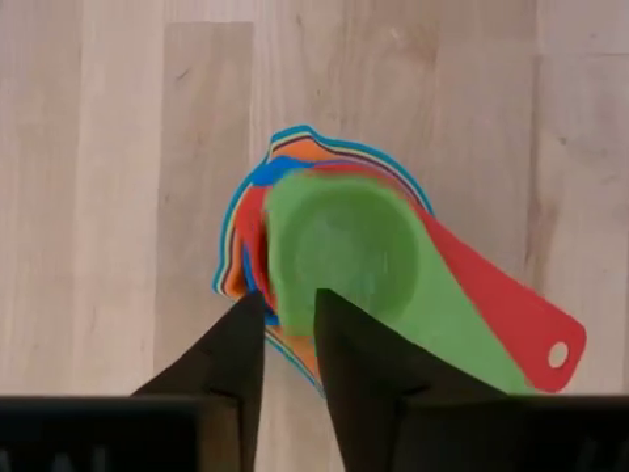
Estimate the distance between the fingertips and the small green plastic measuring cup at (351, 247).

Around 40 mm

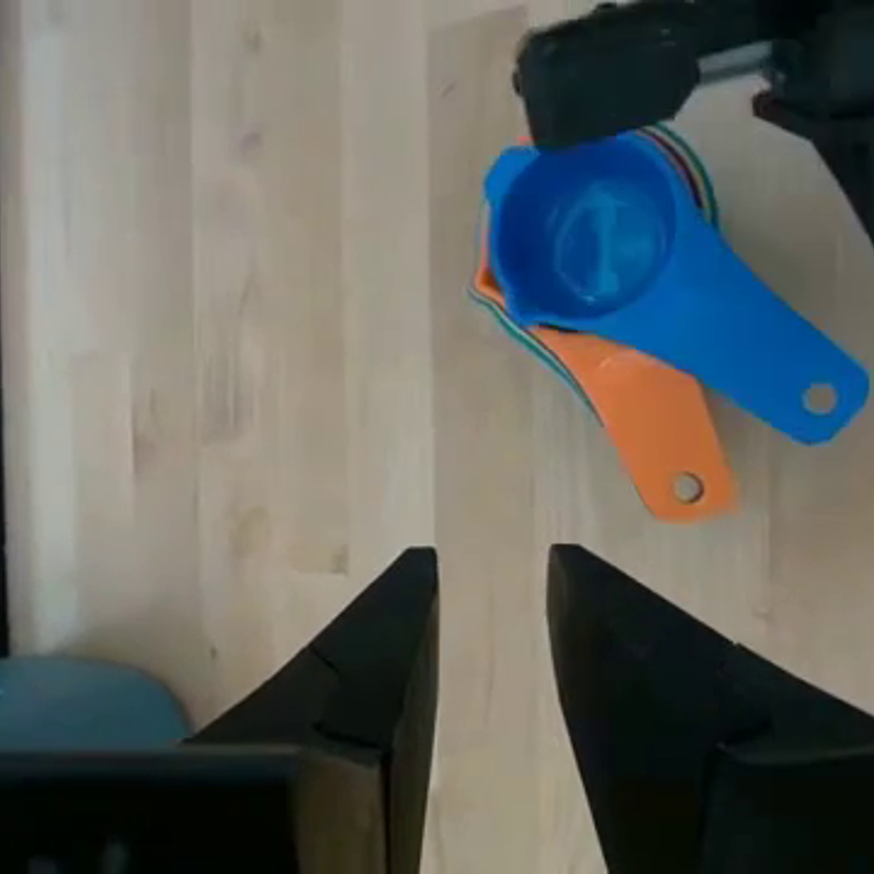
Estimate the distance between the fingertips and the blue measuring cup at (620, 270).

Around 188 mm

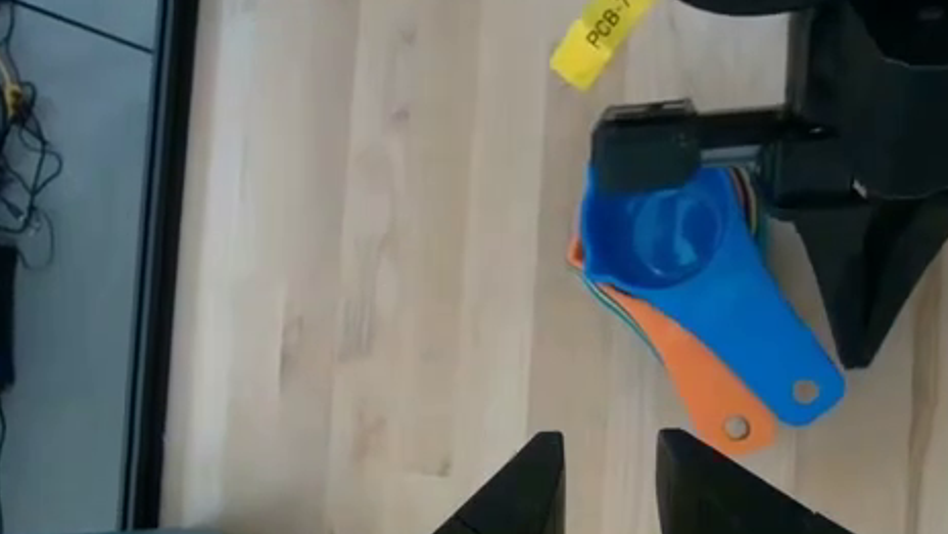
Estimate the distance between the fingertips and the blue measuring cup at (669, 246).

Around 192 mm

